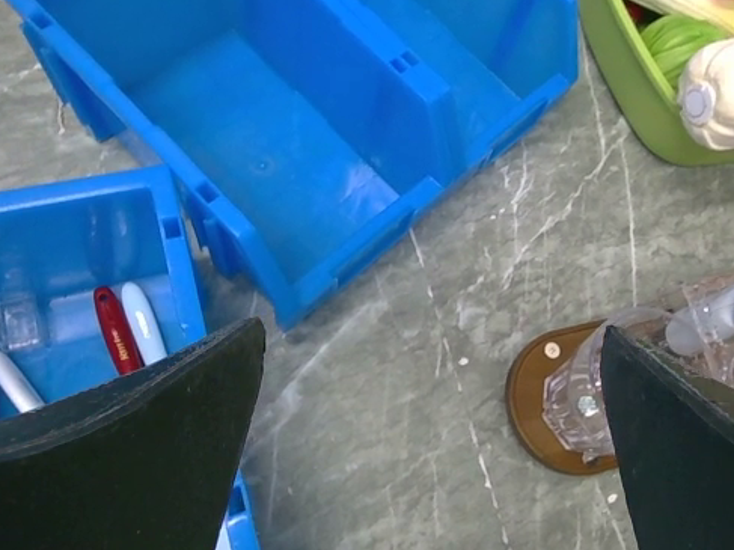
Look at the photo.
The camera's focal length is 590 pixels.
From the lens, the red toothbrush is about 14.0 inches away.
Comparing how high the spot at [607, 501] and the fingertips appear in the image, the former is lower.
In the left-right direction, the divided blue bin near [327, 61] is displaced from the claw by 3.4 inches left.
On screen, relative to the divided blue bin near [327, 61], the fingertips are lower.
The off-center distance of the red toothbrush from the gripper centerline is 7.8 inches left.
